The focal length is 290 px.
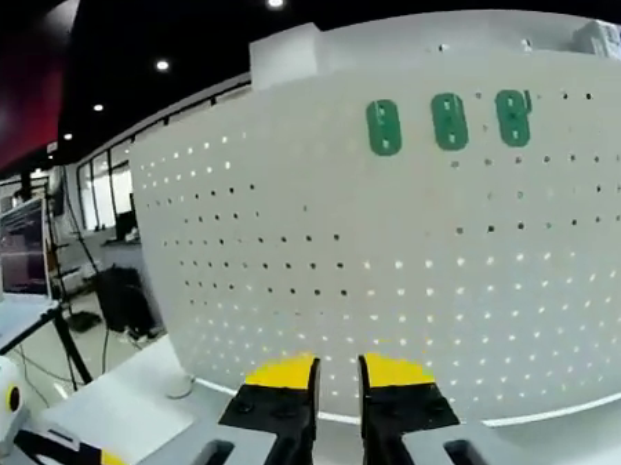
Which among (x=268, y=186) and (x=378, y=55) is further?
(x=378, y=55)

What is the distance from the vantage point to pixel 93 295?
10.499ft

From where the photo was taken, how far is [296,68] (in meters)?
2.42

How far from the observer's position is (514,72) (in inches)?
6.21

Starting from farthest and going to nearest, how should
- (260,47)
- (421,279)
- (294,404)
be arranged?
(260,47), (421,279), (294,404)

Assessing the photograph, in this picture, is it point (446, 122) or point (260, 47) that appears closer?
point (446, 122)

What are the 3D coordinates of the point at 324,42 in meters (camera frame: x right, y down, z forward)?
(0.106, -1.917, 2.494)

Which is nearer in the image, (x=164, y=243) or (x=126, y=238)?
(x=164, y=243)

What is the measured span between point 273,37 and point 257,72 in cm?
40.5

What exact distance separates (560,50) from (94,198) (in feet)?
25.52

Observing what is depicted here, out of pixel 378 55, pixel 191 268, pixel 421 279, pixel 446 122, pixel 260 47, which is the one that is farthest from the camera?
pixel 260 47

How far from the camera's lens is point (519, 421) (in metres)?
0.21

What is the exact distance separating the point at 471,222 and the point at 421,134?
0.259 ft

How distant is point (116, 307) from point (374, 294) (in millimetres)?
2626

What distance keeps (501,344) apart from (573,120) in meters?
0.20

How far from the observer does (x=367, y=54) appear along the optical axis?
2377 millimetres

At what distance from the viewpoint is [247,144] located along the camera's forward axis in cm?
26.4

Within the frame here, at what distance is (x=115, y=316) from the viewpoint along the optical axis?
6.978 feet

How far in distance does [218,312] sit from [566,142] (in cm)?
39.5

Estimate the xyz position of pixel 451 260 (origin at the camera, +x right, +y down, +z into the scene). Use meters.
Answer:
(0.113, 0.023, 0.214)

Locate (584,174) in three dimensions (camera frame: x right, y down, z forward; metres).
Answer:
(0.215, -0.044, 0.151)

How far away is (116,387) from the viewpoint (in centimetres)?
37.6

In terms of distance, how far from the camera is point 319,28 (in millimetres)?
2458
